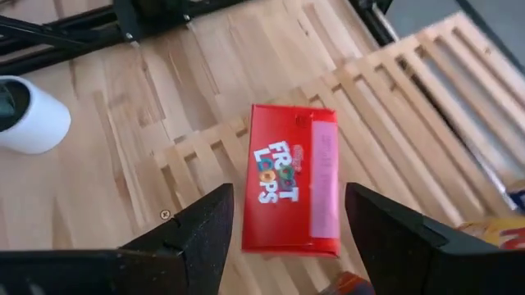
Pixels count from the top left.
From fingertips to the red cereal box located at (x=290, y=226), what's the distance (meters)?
My estimate: 0.016 metres.
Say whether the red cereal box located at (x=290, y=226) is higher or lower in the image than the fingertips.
In the image, the red cereal box located at (x=290, y=226) appears lower than the fingertips.
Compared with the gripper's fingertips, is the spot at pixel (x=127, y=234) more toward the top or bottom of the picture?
The spot at pixel (x=127, y=234) is closer to the bottom edge than the gripper's fingertips.
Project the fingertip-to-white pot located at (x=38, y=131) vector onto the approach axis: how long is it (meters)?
The white pot located at (x=38, y=131) is 0.275 metres ahead.
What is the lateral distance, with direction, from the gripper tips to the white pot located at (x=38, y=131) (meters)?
That's 0.349 metres to the left.
